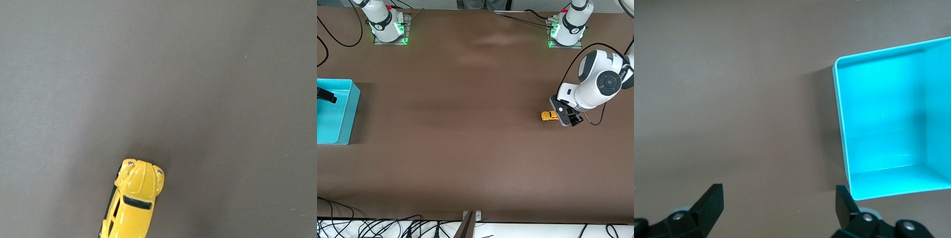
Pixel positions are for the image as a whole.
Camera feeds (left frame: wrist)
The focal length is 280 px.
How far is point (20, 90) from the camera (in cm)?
27.8
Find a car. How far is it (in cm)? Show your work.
Position in the image: (131, 211)
Edge pixels: (109, 204), (151, 218)
Size in pixels = √((151 − 109)² + (218 − 204)²) = 44 px
Real size ≈ 4.7 cm
Depth = focal length × real size ÷ size in pixels = 280 × 4.7 ÷ 44 = 29.9 cm
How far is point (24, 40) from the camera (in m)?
0.273
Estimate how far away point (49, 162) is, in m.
0.290
